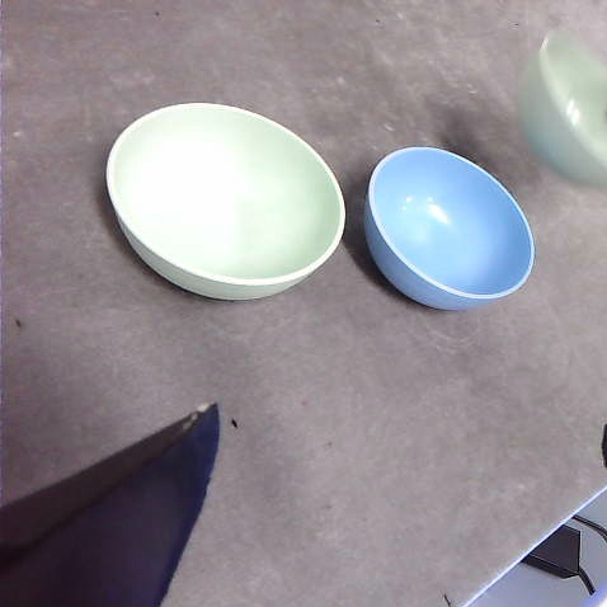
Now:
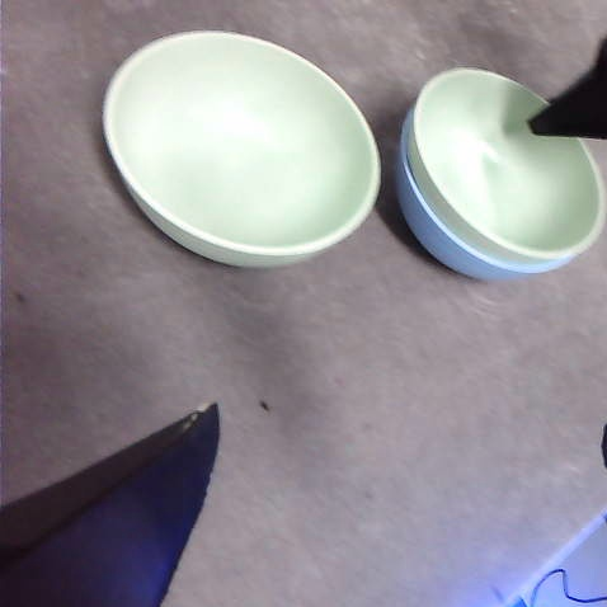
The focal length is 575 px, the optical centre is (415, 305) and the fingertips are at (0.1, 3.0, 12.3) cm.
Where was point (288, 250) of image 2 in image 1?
[263, 281]
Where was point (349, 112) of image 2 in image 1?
[321, 170]
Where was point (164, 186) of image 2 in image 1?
[154, 229]
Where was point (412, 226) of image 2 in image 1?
[376, 268]
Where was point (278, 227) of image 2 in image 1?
[255, 264]
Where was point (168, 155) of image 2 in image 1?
[159, 204]
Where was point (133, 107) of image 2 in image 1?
[131, 163]
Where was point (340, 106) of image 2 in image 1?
[313, 165]
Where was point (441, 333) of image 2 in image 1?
[400, 363]
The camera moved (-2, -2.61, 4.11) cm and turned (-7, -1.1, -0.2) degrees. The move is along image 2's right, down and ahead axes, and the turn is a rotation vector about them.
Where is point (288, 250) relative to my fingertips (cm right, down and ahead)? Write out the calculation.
Same point in image 1: (263, 281)
Lens distortion: small
With the camera's turn undone = (263, 281) rotated by (7, 1.1, 0.2) degrees = (273, 210)
Parallax in y = 210 - 250 = -40 px
Pixels from centre = 210 - 305 = -95 px
Depth = (focal length * move down - pixels from centre * move ahead) / parallax = (575 * (-2.61) - (-95) * 4.11) / (-40) = (-1500.75 - (-390.45)) / (-40) = -1110.3 / (-40) = 27.8 cm
Right of the camera = (x - centre x) * depth / focal length = (288 - 415) * 27.8 / 575 = -6.1 cm
Down from the camera = (y - centre y) * depth / focal length = (250 - 305) * 27.8 / 575 = -2.7 cm
Offset = (right, down, depth) - fingertips = (-6.1, -2.7, 27.8) - (0.1, 3.0, 12.3) = (-6.2, -5.7, 15.5) cm
Between the fingers? no
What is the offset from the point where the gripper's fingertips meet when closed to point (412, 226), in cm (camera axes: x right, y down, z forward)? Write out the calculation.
Same point in image 1: (376, 268)
Lens distortion: small
With the camera's turn undone = (376, 268) rotated by (7, 1.1, 0.2) degrees = (387, 197)
Parallax in y = 197 - 226 = -29 px
Pixels from centre = 197 - 305 = -108 px
Depth = (focal length * move down - pixels from centre * move ahead) / parallax = (575 * (-2.61) - (-108) * 4.11) / (-29) = (-1500.75 - (-443.88)) / (-29) = -1056.87 / (-29) = 36.4 cm
Right of the camera = (x - centre x) * depth / focal length = (412 - 415) * 36.4 / 575 = -0.2 cm
Down from the camera = (y - centre y) * depth / focal length = (226 - 305) * 36.4 / 575 = -5.0 cm
Offset = (right, down, depth) - fingertips = (-0.2, -5.0, 36.4) - (0.1, 3.0, 12.3) = (-0.3, -8.0, 24.1) cm
Between the fingers? no
